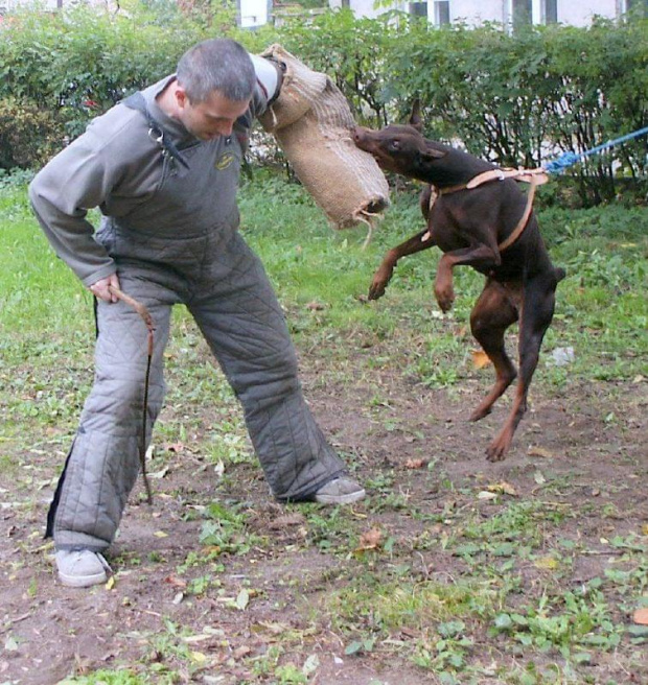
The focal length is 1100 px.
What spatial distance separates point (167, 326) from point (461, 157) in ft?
5.41

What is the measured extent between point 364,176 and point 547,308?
1242 millimetres

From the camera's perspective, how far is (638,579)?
426 cm

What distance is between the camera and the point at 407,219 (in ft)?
36.1

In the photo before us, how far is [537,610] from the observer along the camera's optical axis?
13.2 feet

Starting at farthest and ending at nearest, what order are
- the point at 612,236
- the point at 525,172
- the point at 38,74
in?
the point at 38,74 > the point at 612,236 > the point at 525,172

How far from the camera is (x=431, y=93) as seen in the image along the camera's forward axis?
11.1m

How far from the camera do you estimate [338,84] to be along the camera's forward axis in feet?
41.8

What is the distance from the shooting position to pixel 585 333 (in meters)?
7.96

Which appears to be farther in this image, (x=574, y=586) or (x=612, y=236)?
(x=612, y=236)

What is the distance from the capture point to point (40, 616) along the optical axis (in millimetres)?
4145

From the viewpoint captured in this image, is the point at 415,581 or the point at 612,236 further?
the point at 612,236

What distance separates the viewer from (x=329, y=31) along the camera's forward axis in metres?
12.6

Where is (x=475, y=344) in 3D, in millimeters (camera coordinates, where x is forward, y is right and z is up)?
(7844, 1079, -11)

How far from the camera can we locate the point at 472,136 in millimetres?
11070

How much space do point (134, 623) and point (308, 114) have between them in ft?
8.08

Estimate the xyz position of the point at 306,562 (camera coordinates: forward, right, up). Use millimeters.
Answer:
(4602, -72, -922)

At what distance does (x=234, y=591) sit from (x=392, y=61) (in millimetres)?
8125

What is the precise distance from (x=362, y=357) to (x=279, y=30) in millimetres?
6709

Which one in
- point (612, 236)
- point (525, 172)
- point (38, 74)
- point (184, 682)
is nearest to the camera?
point (184, 682)

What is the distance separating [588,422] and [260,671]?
3286mm

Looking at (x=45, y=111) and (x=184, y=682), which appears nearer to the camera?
(x=184, y=682)

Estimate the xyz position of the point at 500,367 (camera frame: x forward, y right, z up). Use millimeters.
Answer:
(6051, 971, -135)
